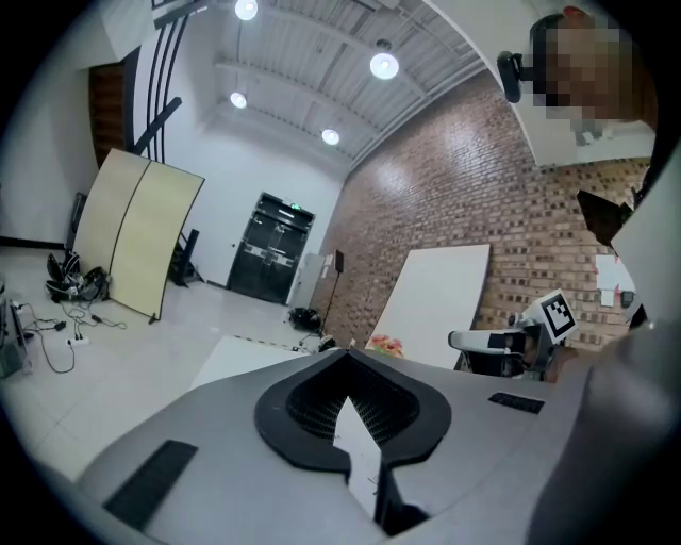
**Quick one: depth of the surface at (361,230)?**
3208 mm.

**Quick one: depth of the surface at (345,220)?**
4218 mm.

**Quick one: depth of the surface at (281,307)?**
4768 mm.

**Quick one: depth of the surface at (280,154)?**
4614 mm.

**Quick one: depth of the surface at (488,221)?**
1102 mm.

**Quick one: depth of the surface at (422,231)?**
1794 mm.

